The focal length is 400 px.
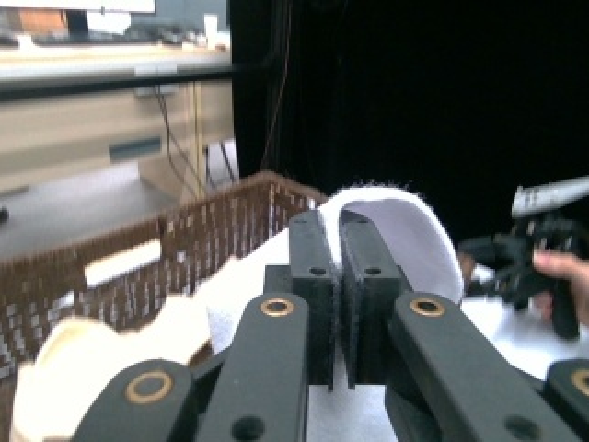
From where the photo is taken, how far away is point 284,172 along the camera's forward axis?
1749mm

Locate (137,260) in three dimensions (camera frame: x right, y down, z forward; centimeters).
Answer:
(-15.8, 4.0, 39.7)

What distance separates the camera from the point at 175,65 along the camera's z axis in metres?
1.50

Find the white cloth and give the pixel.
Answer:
[411, 229]

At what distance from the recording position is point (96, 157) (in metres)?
1.51

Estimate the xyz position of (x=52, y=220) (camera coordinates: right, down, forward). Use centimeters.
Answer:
(-111.5, -0.4, 180.6)

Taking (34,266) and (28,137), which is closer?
(34,266)

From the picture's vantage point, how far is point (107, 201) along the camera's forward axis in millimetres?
2008

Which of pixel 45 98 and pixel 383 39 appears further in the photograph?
pixel 383 39

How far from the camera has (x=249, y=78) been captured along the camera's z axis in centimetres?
152.4

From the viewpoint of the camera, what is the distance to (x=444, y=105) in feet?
4.39

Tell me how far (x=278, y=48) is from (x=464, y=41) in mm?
651

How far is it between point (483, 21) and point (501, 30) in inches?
2.47

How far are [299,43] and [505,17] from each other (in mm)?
701

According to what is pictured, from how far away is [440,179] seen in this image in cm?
141.5

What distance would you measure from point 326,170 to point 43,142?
1.10m

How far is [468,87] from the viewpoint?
1.26 m

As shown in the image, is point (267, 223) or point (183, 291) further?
point (267, 223)
